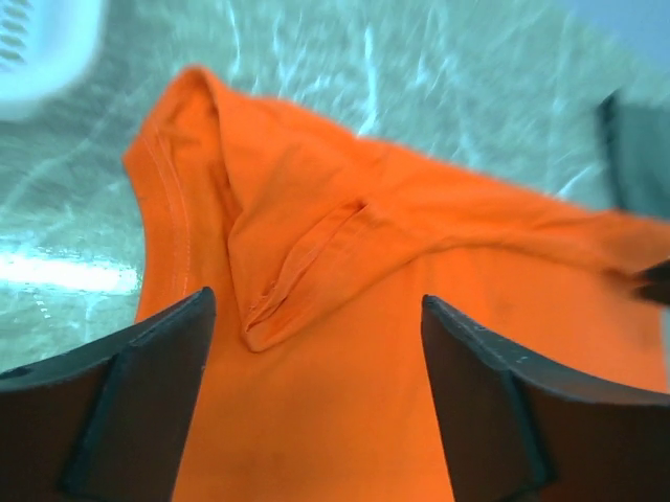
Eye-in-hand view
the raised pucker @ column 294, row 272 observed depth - 0.29 m.
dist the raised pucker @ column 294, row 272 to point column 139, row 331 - 0.19 m.
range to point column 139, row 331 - 0.10 m.
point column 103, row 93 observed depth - 0.27 m.
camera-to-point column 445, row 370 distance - 0.12 m.
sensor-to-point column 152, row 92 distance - 0.28 m.
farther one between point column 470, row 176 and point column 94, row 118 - Point column 470, row 176.
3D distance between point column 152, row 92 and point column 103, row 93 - 0.03 m.
